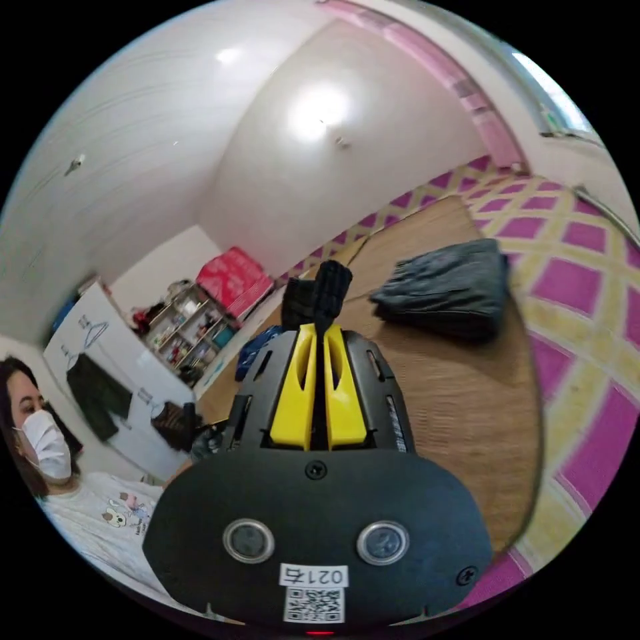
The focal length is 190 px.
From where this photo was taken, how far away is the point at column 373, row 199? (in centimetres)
About 171.3 centimetres from the camera.
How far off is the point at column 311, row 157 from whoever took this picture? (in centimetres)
160.4 centimetres, roughly.
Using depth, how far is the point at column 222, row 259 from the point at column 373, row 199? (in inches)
Best guess: 105.2 inches.
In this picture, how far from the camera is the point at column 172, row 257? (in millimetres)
I'd estimate 2864 millimetres.
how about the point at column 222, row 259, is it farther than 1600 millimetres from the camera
yes
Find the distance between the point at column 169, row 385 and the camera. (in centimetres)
Estimated at 202.0 centimetres.
